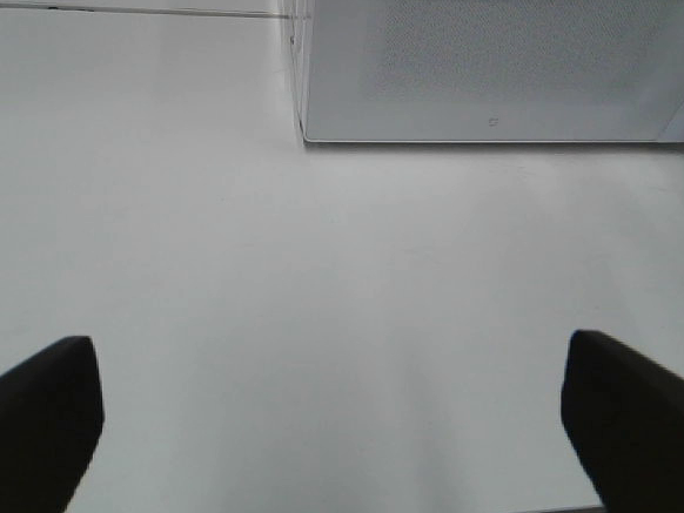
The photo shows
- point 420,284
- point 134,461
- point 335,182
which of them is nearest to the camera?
point 134,461

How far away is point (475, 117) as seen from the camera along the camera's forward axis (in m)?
0.516

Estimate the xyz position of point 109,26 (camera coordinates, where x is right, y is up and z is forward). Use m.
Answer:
(-0.265, 0.263, 0.653)

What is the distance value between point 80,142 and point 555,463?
46.5cm

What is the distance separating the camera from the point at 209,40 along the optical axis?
0.649m

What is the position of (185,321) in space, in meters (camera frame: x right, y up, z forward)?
(-0.112, -0.046, 0.418)

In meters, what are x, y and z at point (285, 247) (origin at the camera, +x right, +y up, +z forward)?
(-0.046, 0.008, 0.467)

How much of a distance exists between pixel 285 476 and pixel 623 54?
1.377 ft

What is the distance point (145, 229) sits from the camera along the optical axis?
46.9 centimetres

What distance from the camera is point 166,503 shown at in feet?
1.121

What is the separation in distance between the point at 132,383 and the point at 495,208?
0.324 m

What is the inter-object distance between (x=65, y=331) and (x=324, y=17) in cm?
29.1

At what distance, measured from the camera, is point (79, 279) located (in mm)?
434

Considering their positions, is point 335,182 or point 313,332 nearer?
point 313,332

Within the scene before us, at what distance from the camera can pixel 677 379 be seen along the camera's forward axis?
99 mm

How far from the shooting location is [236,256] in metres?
0.458

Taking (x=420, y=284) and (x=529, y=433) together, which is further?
(x=420, y=284)

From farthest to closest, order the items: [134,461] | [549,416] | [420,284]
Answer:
[420,284] > [549,416] > [134,461]

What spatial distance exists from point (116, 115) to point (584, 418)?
0.540 metres

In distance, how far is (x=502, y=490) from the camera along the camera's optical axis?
36.1cm

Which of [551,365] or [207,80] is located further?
[207,80]

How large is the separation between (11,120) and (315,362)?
38.0 cm

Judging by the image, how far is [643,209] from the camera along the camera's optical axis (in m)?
0.522
